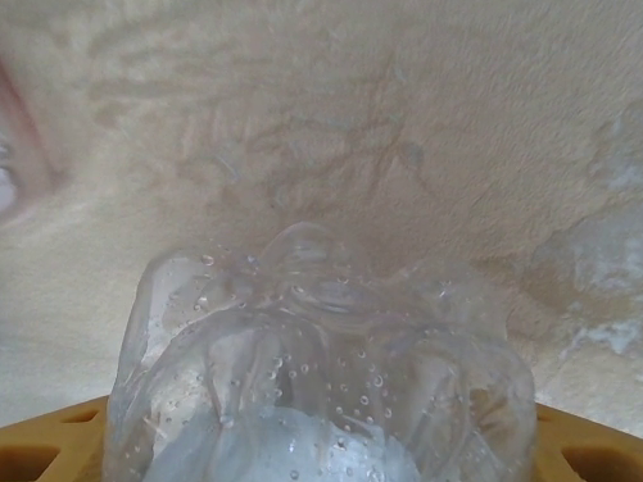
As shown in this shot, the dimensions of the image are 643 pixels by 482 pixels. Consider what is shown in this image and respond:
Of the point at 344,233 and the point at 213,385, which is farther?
the point at 344,233

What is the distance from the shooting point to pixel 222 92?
0.11 metres

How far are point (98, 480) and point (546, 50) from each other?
10.5 cm

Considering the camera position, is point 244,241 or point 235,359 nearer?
point 235,359

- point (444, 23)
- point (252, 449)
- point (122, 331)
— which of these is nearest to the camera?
point (252, 449)

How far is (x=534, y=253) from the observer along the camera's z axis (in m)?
0.10

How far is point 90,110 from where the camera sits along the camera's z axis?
0.11 meters

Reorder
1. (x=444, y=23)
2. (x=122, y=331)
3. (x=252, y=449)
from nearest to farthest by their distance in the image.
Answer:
(x=252, y=449) < (x=444, y=23) < (x=122, y=331)

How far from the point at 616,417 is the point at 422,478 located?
67 mm

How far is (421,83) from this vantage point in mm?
100

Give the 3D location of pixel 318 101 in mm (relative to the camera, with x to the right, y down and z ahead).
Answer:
(-1, -29, 105)

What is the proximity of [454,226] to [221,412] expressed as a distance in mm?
62

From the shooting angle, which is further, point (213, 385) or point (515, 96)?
point (515, 96)

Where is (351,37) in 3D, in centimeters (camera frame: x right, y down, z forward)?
(0.6, -4.1, 10.0)

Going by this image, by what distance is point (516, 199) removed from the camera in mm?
103

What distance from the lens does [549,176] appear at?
10.1cm

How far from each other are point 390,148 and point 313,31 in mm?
28

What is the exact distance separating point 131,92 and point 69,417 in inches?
2.73

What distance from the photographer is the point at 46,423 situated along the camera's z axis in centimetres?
7.6

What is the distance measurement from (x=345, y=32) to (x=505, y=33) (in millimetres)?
30

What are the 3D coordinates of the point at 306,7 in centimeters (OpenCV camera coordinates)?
(-0.3, -4.7, 10.0)

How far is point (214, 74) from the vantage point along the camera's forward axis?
0.350 ft

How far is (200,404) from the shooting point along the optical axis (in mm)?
72
